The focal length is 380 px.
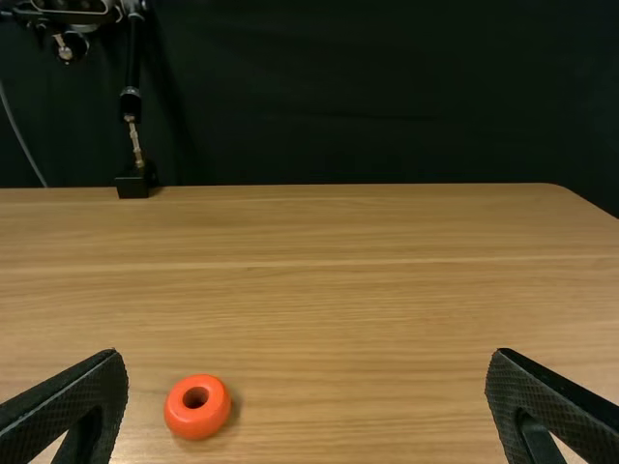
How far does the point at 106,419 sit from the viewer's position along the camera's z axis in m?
0.087

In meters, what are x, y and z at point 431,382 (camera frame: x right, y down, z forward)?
(0.098, 0.113, 0.285)

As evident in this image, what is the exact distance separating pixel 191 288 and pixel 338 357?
0.170 m

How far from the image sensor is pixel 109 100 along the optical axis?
2.145 ft

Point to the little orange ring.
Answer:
(197, 407)

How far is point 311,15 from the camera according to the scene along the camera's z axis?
0.592 metres

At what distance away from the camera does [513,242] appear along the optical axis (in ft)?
1.531

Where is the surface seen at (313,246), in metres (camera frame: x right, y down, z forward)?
(0.013, 0.016, 0.456)

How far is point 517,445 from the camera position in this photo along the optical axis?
0.081m

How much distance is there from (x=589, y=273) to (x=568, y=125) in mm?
372

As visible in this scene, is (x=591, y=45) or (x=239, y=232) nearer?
(x=239, y=232)

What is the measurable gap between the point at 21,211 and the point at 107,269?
0.243 m

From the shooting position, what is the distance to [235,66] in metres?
0.628

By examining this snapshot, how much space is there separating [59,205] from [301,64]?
440mm

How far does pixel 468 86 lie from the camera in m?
0.631

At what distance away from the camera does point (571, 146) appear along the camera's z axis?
671 mm

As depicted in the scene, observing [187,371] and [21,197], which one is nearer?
[187,371]

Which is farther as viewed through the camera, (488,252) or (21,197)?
(21,197)
